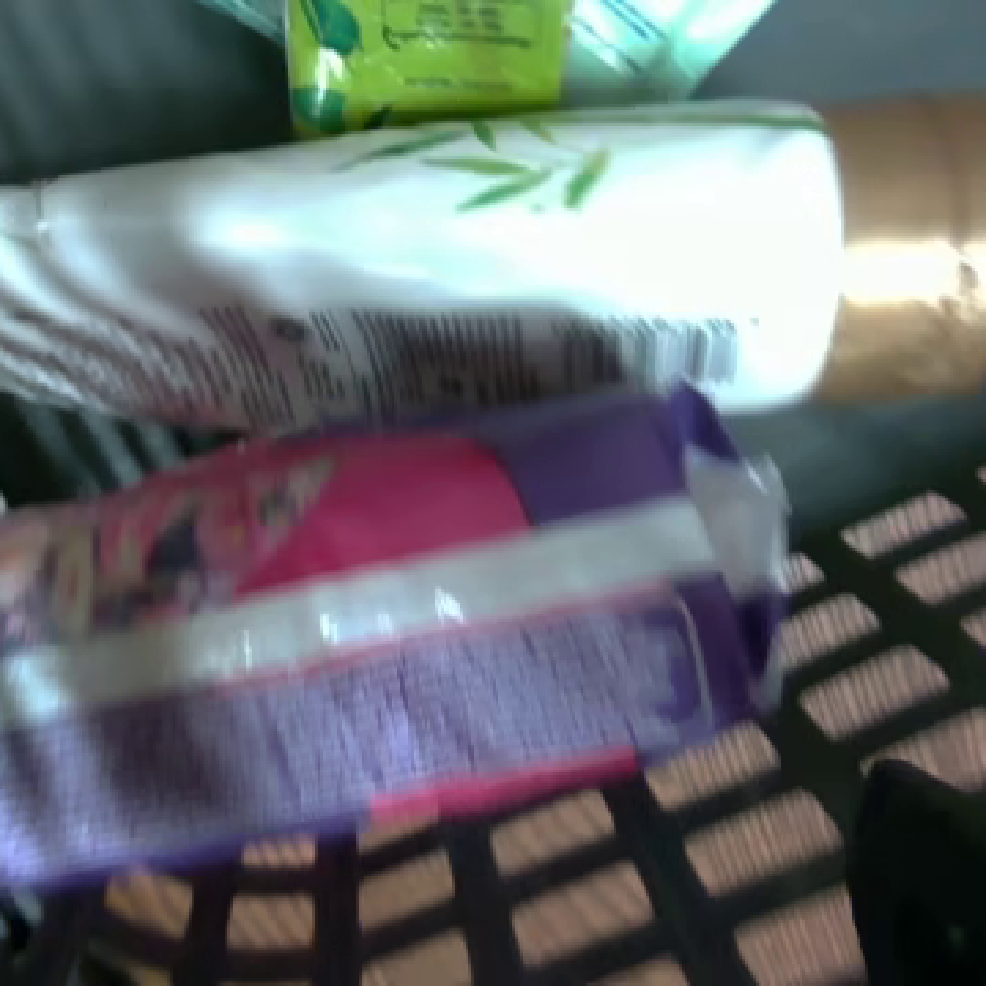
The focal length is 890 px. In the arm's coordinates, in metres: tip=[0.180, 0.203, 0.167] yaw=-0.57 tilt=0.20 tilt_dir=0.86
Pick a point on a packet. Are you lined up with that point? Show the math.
Packet: at (360, 628)
Going straight down, the gripper lands at: (355, 713)
Offset right in the image ~ 0.000 m
Offset up in the image ~ 0.012 m
Image right, in the arm's axes = (cos(yaw), sin(yaw)) = (cos(-0.57), sin(-0.57)) = (0.842, -0.540)
Image up, in the arm's axes = (-sin(yaw), cos(yaw)) = (0.540, 0.842)
Move = offset right * image right + offset up * image up = 0.000 * (0.842, -0.540) + 0.012 * (0.540, 0.842) = (0.006, 0.010) m
New position = tip + move = (0.180, 0.203) + (0.006, 0.010) = (0.186, 0.213) m
Distance to move = sqrt(0.006**2 + 0.010**2) = 0.012 m
Lined up (within 0.02 m)? 0.012 < 0.02, so yes
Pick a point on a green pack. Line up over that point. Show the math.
Green pack: at (398, 58)
Going straight down, the gripper lands at: (355, 713)
Offset right in the image ~ 0.008 m
Offset up in the image ~ 0.092 m
Image right, in the arm's axes = (cos(yaw), sin(yaw)) = (cos(-0.57), sin(-0.57)) = (0.842, -0.540)
Image up, in the arm's axes = (-sin(yaw), cos(yaw)) = (0.540, 0.842)
Move = offset right * image right + offset up * image up = 0.008 * (0.842, -0.540) + 0.092 * (0.540, 0.842) = (0.056, 0.073) m
New position = tip + move = (0.180, 0.203) + (0.056, 0.073) = (0.236, 0.276) m
Distance to move = sqrt(0.056**2 + 0.073**2) = 0.092 m
Already lined up (within 0.02 m)? 0.092 >= 0.02, so no
